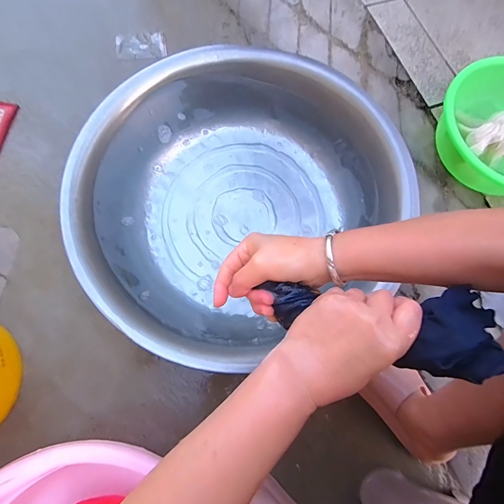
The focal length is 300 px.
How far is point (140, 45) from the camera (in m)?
0.743
